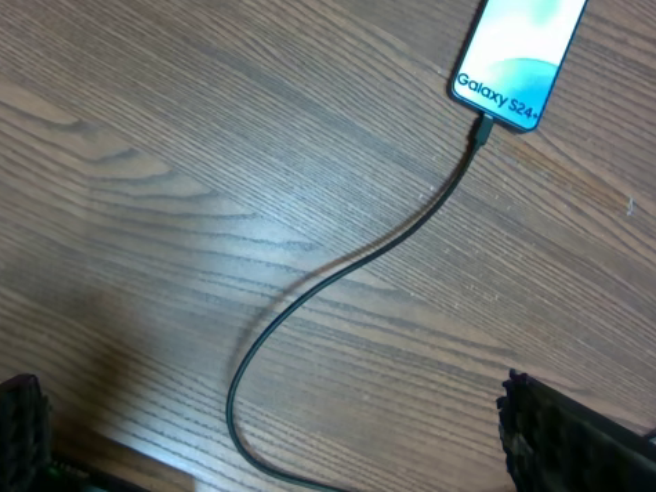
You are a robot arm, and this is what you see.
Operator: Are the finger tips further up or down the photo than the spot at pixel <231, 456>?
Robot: up
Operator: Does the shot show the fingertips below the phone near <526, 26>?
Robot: yes
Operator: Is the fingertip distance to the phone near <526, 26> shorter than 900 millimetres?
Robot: yes
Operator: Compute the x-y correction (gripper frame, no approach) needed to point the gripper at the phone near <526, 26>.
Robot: 200 millimetres to the right; 72 millimetres up
